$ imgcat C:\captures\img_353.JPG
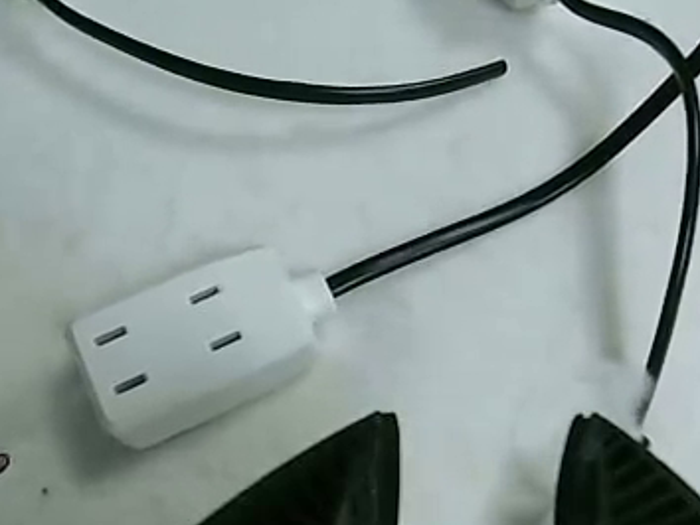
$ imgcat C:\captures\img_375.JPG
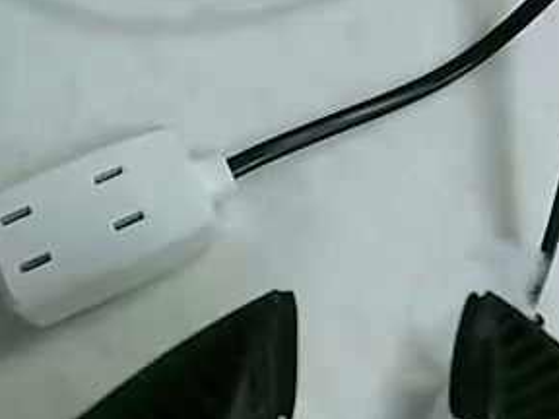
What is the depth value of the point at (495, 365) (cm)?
approx. 12.0 cm
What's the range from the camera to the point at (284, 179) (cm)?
approx. 21.7 cm
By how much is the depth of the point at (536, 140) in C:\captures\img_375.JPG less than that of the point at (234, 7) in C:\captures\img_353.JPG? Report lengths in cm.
3.9 cm
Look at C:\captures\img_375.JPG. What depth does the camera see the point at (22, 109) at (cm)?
approx. 22.8 cm
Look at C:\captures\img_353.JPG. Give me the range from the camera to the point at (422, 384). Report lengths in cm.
approx. 20.7 cm
